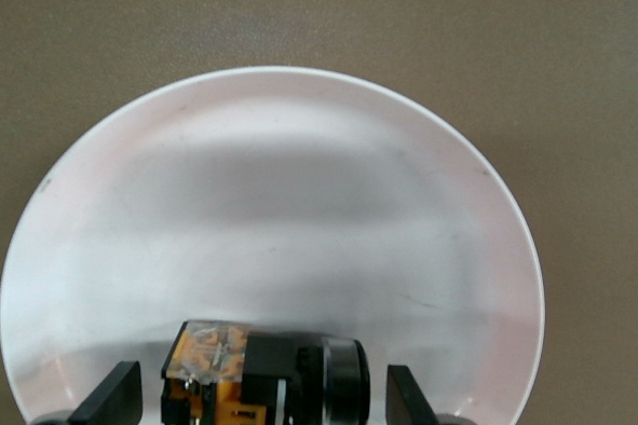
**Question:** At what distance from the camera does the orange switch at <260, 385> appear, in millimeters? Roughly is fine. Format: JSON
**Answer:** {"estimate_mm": 128}

